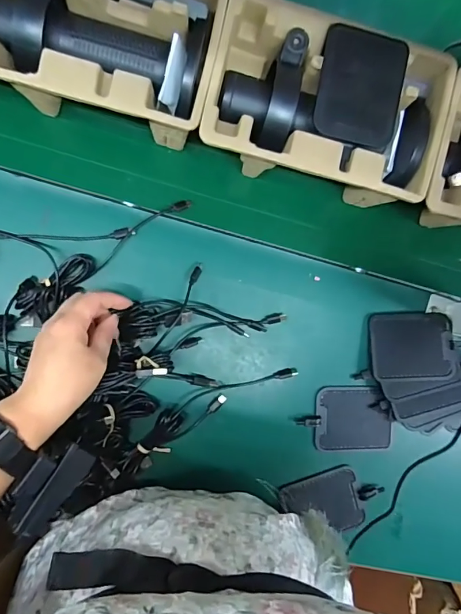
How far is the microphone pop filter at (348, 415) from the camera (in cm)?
51.8
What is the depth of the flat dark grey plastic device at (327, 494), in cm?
51.3
